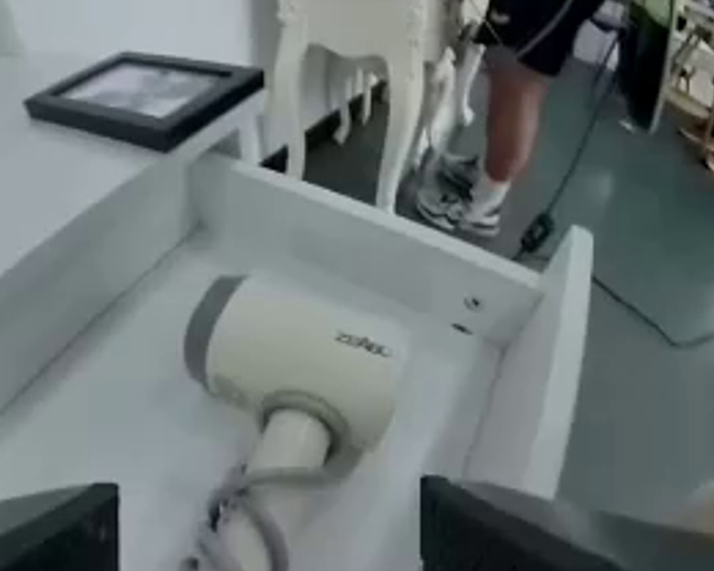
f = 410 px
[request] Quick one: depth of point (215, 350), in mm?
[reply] 203
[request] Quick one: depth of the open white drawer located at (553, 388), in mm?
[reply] 169
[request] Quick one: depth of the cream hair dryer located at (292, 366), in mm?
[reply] 202
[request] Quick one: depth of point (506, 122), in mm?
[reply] 1134
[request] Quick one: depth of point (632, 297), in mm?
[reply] 1316
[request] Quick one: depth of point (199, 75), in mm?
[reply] 288
